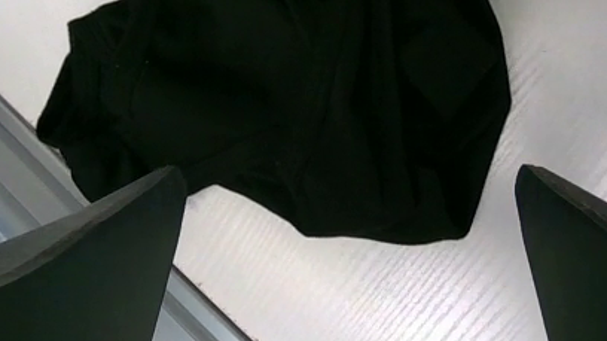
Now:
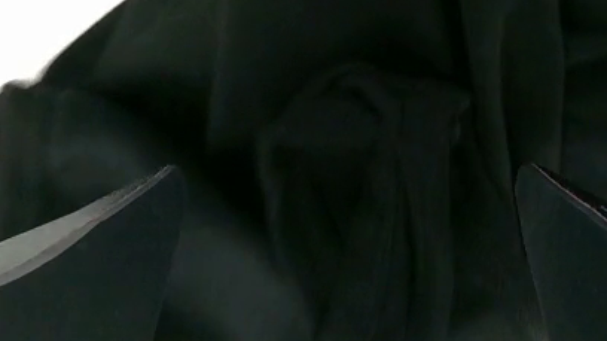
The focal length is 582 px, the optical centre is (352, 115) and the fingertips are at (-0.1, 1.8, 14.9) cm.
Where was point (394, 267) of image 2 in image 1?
out of view
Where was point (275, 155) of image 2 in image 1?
out of view
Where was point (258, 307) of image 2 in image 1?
[280, 48]
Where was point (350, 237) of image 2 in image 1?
out of view
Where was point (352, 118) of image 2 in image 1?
out of view
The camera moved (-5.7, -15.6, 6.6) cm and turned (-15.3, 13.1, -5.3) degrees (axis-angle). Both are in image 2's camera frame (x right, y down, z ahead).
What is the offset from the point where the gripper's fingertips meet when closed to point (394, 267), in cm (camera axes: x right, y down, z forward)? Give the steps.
Match in image 1: out of view, so can't triangulate
Depth ≈ 15.2 cm
Right of the camera = (x - centre x) · depth / focal length = (394 - 352) · 15.2 / 582 = 1.1 cm
Down from the camera = (y - centre y) · depth / focal length = (267 - 115) · 15.2 / 582 = 4.0 cm
From the fingertips = (right, down, depth) - fingertips = (1.1, 4.0, 15.2) - (-0.1, 1.8, 14.9) = (1.2, 2.2, 0.3) cm
Between the fingers? maybe
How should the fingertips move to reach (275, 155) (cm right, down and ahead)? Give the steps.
Match in image 1: out of view, so can't triangulate
Depth ≈ 14.9 cm
Right of the camera = (x - centre x) · depth / focal length = (275 - 352) · 14.9 / 582 = -2.0 cm
Down from the camera = (y - centre y) · depth / focal length = (155 - 115) · 14.9 / 582 = 1.0 cm
From the fingertips = (right, down, depth) - fingertips = (-2.0, 1.0, 14.9) - (-0.1, 1.8, 14.9) = (-1.9, -0.8, 0.0) cm
Between the fingers? maybe
